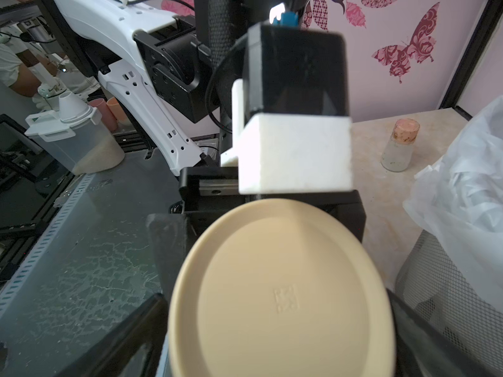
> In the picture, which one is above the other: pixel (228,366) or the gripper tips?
The gripper tips.
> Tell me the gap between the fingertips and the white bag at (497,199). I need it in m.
0.170 metres.
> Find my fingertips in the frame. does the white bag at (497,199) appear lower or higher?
Higher.
